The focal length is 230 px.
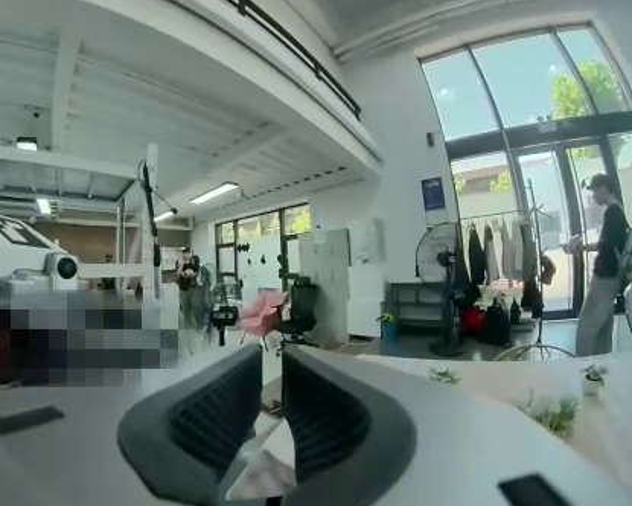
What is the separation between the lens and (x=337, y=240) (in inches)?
144.80

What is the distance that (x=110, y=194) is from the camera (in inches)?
39.64

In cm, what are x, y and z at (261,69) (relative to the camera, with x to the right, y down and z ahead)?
(-35.6, -133.7, 134.6)

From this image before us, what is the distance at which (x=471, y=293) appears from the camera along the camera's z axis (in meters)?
2.856

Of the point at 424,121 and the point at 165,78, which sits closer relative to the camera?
the point at 165,78

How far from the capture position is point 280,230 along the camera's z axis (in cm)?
512.9

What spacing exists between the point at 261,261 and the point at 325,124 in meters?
3.982

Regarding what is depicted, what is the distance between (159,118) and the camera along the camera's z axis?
1.748 meters

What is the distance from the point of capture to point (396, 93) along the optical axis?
10.959ft

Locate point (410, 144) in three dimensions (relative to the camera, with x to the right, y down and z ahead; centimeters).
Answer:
(152.0, -166.5, 332.4)

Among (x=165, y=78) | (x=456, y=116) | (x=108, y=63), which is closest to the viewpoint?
(x=108, y=63)

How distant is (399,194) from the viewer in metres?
3.456

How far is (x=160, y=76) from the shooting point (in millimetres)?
1259

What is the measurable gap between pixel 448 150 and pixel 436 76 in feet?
4.672

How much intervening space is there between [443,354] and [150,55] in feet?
12.158

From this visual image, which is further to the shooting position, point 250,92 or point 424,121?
point 424,121

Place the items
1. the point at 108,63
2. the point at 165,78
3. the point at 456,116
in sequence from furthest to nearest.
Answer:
1. the point at 456,116
2. the point at 165,78
3. the point at 108,63

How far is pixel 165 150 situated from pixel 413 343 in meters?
4.080

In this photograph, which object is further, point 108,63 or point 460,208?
point 460,208

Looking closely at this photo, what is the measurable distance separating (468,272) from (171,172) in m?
4.605

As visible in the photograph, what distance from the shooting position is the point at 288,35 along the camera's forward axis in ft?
6.631

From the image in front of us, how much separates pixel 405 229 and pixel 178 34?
3.457m

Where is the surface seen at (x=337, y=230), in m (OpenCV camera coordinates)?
(0.344, -0.350, 3.674)
